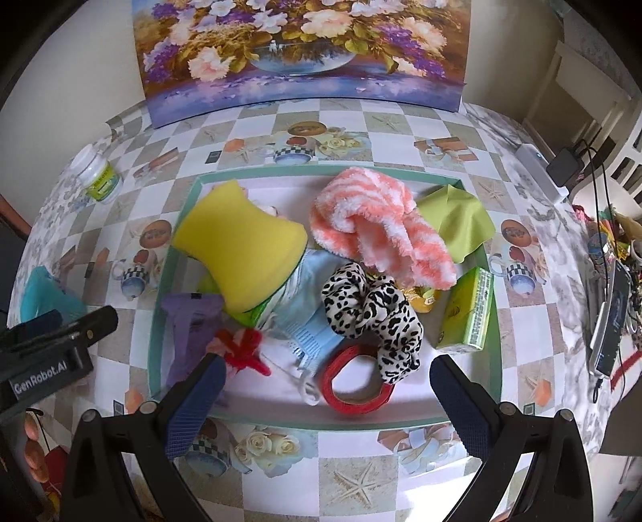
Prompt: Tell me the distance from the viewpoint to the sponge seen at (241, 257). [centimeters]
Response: 16.2 centimeters.

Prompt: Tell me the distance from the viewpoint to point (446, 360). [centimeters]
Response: 9.4 centimeters.

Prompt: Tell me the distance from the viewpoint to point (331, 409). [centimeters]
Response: 17.7 centimeters.

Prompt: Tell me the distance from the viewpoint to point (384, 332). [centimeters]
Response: 14.8 centimeters.

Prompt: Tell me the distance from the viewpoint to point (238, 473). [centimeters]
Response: 15.8 centimeters.

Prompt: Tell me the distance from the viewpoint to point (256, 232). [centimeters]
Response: 16.6 centimeters.

